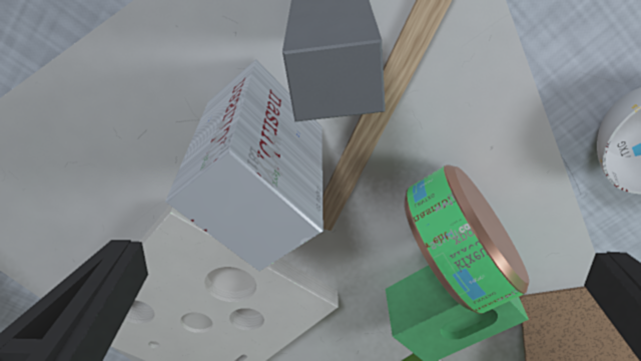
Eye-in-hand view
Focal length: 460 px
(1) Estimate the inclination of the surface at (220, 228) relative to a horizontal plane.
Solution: 0°
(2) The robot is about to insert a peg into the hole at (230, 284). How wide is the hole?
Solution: 3.8 centimetres
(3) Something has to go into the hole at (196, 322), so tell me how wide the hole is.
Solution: 2.6 centimetres
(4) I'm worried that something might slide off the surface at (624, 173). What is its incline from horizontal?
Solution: 68°
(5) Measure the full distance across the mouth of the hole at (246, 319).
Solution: 2.7 centimetres
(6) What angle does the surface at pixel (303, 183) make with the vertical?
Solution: 0°
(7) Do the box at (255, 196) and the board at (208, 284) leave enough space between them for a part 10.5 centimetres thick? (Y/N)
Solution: N
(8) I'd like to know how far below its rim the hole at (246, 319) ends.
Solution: 1.4 centimetres
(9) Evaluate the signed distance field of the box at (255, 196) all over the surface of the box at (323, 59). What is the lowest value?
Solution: 2.6 centimetres
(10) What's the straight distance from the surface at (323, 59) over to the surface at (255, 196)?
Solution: 6.4 centimetres
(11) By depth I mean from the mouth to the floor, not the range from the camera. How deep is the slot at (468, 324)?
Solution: 0.7 centimetres
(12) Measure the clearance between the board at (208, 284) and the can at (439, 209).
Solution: 10.1 centimetres
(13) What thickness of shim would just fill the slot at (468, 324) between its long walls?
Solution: 2.3 centimetres
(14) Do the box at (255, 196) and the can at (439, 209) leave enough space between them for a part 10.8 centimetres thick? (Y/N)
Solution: N
